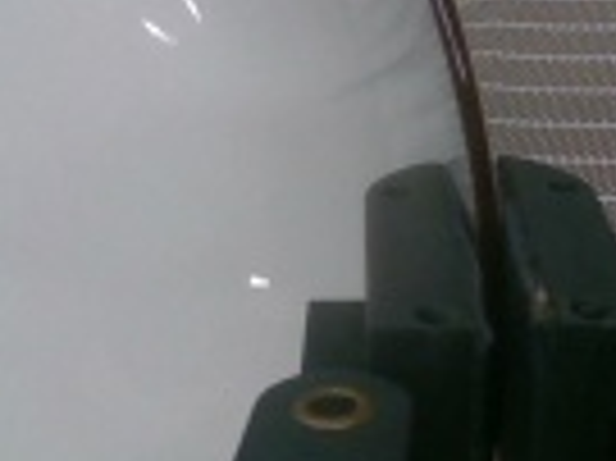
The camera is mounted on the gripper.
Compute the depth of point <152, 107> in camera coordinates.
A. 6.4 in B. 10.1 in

A

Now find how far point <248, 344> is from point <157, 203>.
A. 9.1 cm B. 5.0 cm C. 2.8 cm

C

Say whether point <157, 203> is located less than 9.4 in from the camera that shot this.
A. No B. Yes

B

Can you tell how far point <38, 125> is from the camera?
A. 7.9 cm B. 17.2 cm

B

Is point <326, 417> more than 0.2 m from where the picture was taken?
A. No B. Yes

A

